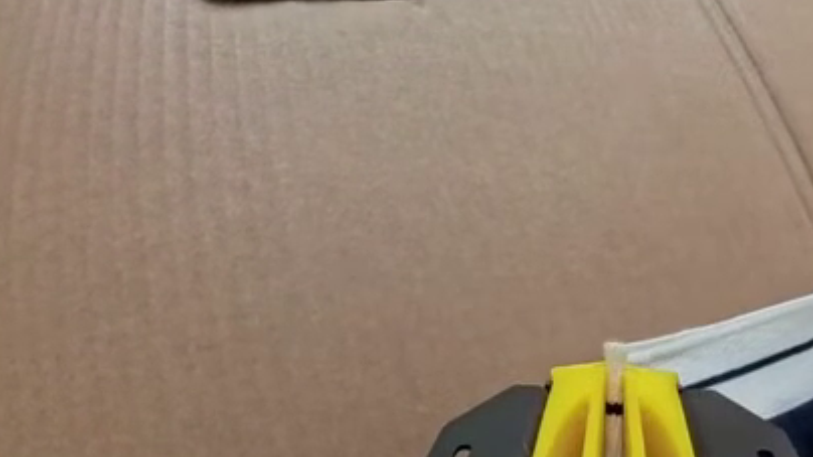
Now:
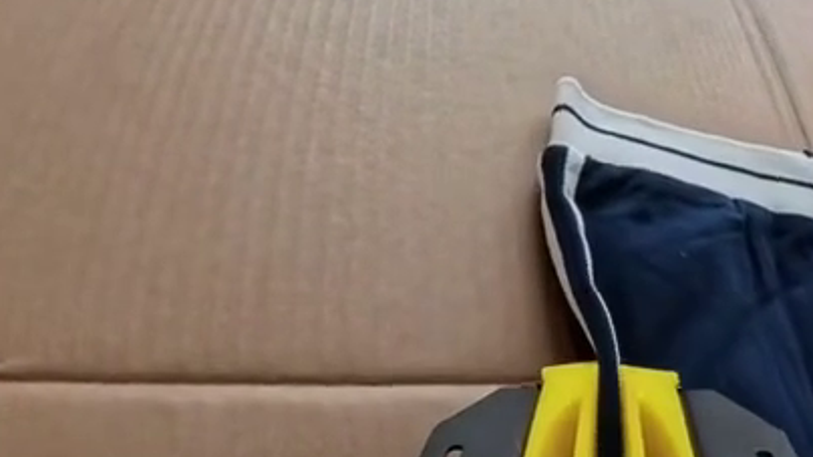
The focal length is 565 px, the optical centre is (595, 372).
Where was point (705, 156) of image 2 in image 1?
[764, 354]
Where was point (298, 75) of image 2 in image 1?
[244, 443]
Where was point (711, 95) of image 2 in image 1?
[736, 218]
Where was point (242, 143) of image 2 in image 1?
out of view
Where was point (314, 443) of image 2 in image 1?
out of view
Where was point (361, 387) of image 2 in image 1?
out of view
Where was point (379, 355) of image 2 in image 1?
out of view
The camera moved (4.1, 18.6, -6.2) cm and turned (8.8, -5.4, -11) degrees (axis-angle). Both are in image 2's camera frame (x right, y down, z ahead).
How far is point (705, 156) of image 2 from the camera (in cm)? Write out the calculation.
In image 1: (764, 354)
Lens distortion: too large to triangulate
Estimated depth: about 33.3 cm
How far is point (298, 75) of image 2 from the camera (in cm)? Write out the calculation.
In image 1: (244, 443)
Lens distortion: too large to triangulate
Estimated depth: about 24.9 cm
